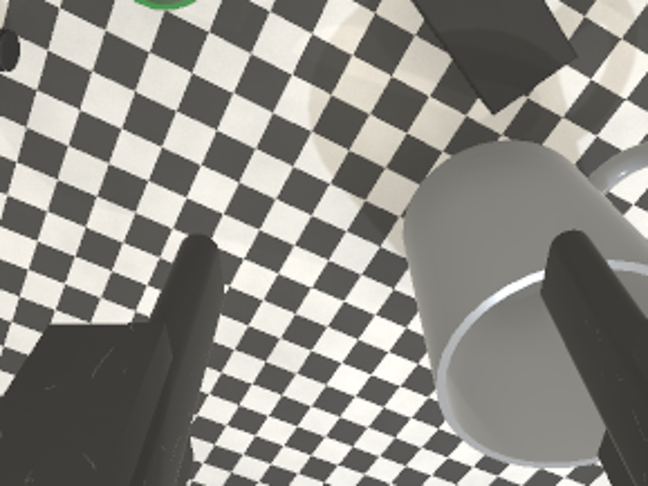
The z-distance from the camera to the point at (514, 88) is 212 millimeters.
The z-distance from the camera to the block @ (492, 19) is 199 millimeters.
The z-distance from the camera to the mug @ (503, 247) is 182 millimeters.
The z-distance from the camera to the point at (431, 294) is 204 millimeters.
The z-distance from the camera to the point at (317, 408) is 332 millimeters.
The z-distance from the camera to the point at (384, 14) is 219 millimeters.
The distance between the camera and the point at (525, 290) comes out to 282 millimeters.
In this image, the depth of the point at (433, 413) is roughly 333 millimeters.
